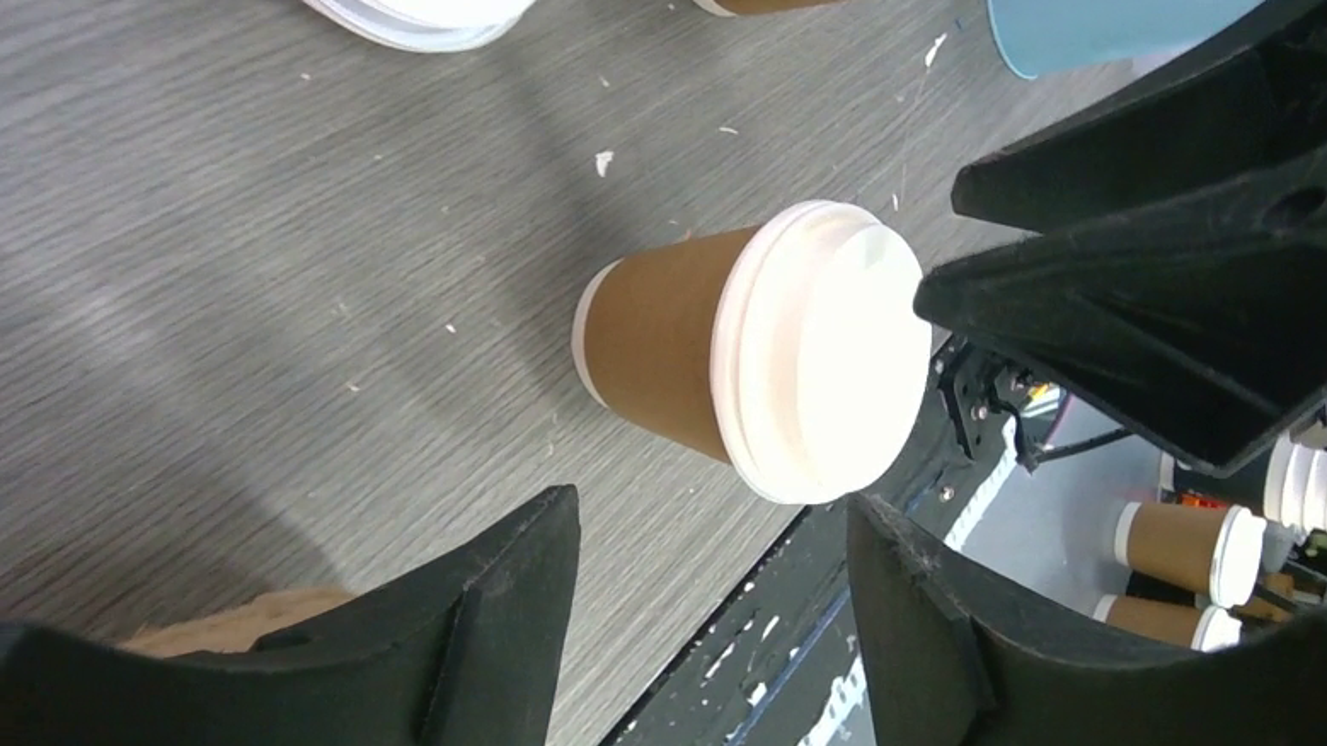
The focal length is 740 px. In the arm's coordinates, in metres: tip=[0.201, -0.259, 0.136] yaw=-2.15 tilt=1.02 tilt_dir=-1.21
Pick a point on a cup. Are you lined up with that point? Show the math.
Cup: at (755, 341)
Going straight down, the gripper lands at: (449, 436)
Error right in the image ≈ 0.036 m
Error up in the image ≈ 0.032 m
Image right, in the arm's axes = (cos(yaw), sin(yaw)) = (cos(-2.15), sin(-2.15)) = (-0.547, -0.837)
Image up, in the arm's axes = (-sin(yaw), cos(yaw)) = (0.837, -0.547)
Move = error right × image right + error up × image up = 0.036 × (-0.547, -0.837) + 0.032 × (0.837, -0.547) = (0.007, -0.048) m
Target = tip + move = (0.201, -0.259) + (0.007, -0.048) = (0.208, -0.307) m
Distance to move = √(0.007² + (-0.048)²) = 0.049 m
Lined up (within 0.02 m)? 0.049 ≥ 0.02, so no
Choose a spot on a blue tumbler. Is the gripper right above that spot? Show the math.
Blue tumbler: at (1055, 34)
Going straight down, the gripper lands at: (449, 436)
Error right in the image ≈ 0.348 m
Error up in the image ≈ 0.206 m
Image right, in the arm's axes = (cos(yaw), sin(yaw)) = (cos(-2.15), sin(-2.15)) = (-0.547, -0.837)
Image up, in the arm's axes = (-sin(yaw), cos(yaw)) = (0.837, -0.547)
Move = error right × image right + error up × image up = 0.348 × (-0.547, -0.837) + 0.206 × (0.837, -0.547) = (-0.018, -0.404) m
Target = tip + move = (0.201, -0.259) + (-0.018, -0.404) = (0.183, -0.663) m
Distance to move = √((-0.018)² + (-0.404)²) = 0.404 m
Lined up (within 0.02 m)? 0.404 ≥ 0.02, so no
